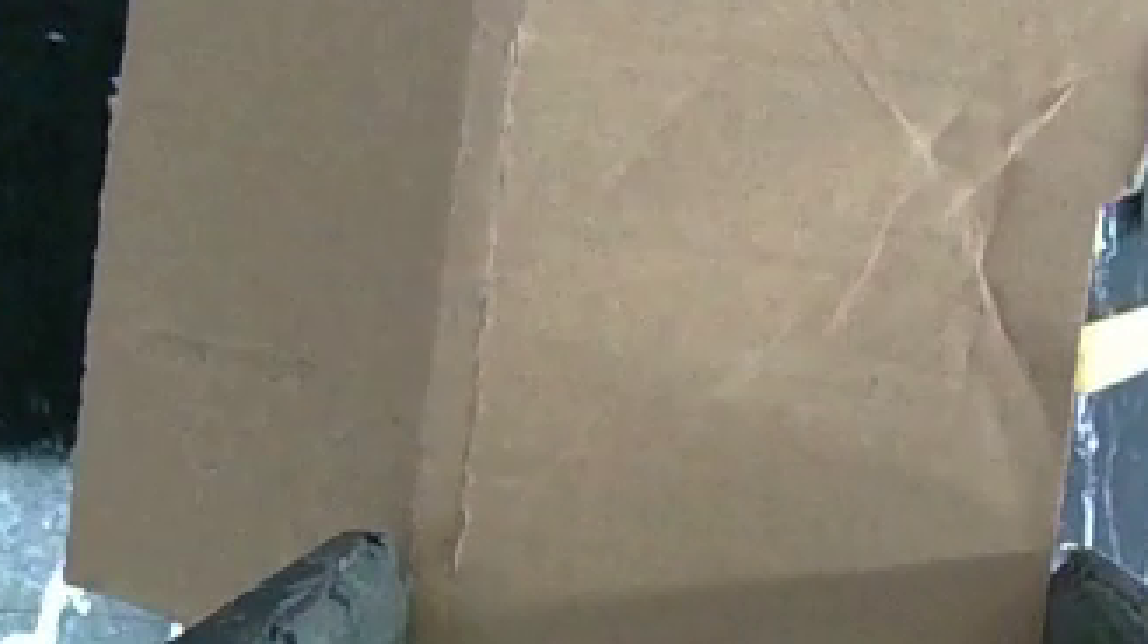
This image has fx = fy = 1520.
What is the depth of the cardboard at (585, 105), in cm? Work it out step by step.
Real size: about 10.3 cm
Endpoints: (129, 53), (1131, 168)
Size in pixels = sqrt((1131 - 129)^2 + (168 - 53)^2) = 1009 px
Depth = focal length * real size / size in pixels = 1520 * 10.3 / 1009 = 15.5 cm
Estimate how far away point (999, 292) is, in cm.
14.1
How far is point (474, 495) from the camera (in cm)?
14.7
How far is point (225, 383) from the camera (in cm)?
15.6
